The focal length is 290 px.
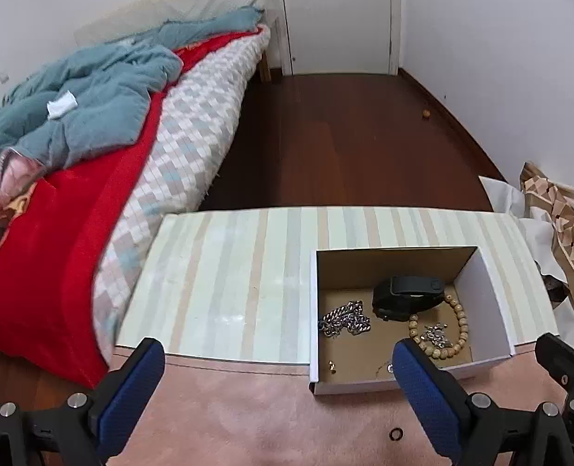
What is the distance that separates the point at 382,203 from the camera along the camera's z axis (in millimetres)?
1040

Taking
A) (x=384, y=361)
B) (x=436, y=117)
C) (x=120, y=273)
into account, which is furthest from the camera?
(x=436, y=117)

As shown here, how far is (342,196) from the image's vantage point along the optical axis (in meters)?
1.08

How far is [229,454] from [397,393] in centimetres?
17.3

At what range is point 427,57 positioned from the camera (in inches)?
58.21

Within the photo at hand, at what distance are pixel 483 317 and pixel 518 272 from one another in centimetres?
14.9

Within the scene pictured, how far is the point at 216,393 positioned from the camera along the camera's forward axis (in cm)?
24.6

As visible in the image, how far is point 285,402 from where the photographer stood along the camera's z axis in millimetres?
237

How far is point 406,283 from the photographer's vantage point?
25.6cm

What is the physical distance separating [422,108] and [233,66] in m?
1.28

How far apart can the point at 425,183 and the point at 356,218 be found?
90.2 cm

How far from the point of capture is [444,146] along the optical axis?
1.29m

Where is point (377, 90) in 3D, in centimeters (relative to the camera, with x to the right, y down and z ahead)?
(64.9, -102.9, 179.0)

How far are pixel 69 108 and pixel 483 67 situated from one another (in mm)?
1615

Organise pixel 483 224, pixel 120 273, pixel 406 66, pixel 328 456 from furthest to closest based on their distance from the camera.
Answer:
1. pixel 406 66
2. pixel 483 224
3. pixel 120 273
4. pixel 328 456

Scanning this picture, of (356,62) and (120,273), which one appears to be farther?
(356,62)

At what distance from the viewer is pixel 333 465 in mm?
192

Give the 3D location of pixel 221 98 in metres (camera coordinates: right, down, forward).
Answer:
(-0.175, -0.372, 0.702)

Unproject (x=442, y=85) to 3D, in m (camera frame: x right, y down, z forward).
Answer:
(0.964, -0.941, 1.411)

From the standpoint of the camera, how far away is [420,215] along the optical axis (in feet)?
1.25

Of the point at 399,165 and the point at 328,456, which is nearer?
the point at 328,456

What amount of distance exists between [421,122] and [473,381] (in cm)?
159.6

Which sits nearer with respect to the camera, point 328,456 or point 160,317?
point 328,456
